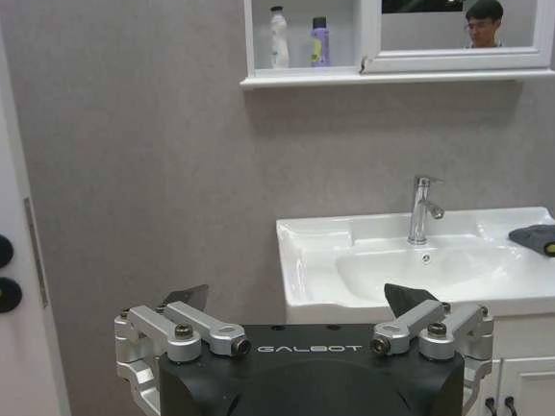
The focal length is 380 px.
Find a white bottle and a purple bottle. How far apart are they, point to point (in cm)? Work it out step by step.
White bottle: at (279, 22), depth ≈ 90.4 cm
Purple bottle: at (319, 22), depth ≈ 91.4 cm
Offset across the image ≈ 9.8 cm
Depth offset = 91.4 - 90.4 = 1.0 cm
Straight-line distance = √(offset across the image² + depth offset²) = √(9.8² + 1.0²) = 9.9 cm
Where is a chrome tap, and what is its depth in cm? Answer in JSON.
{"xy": [422, 205], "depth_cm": 101.3}
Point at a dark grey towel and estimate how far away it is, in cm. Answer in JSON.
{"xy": [542, 238], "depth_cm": 94.5}
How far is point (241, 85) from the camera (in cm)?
89.3
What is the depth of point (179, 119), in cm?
101.6
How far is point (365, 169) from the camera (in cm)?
107.8
